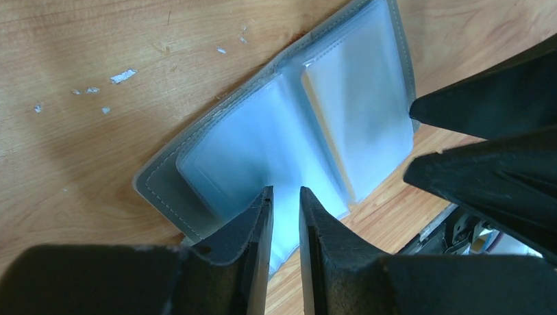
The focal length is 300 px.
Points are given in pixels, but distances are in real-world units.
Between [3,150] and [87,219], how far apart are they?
0.112ft

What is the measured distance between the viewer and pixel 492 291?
3.0 centimetres

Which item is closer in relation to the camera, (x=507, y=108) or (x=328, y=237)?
(x=328, y=237)

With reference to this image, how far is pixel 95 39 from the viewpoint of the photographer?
0.10 m

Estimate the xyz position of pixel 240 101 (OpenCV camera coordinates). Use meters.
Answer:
(-0.016, -0.023, 0.125)

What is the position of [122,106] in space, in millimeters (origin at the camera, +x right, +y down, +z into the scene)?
(-55, -18, 106)

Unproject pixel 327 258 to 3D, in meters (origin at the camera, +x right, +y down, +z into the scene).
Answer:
(0.011, 0.022, 0.065)

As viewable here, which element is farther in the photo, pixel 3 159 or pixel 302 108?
pixel 302 108

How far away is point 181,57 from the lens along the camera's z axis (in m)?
0.11

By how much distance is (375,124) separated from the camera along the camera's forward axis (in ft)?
0.54

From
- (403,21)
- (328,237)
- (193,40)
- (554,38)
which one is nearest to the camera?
(328,237)

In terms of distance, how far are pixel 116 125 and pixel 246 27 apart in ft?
0.21

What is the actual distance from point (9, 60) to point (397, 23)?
0.18m

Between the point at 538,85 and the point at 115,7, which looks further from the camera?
the point at 538,85

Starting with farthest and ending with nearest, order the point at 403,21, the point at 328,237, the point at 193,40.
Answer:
1. the point at 403,21
2. the point at 193,40
3. the point at 328,237

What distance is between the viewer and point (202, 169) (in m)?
0.12

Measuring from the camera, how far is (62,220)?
10.6 cm

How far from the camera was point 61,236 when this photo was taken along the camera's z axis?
10.8cm

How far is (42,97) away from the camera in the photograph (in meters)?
0.09

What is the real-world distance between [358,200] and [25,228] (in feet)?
0.50

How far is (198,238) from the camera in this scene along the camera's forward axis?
0.14 meters
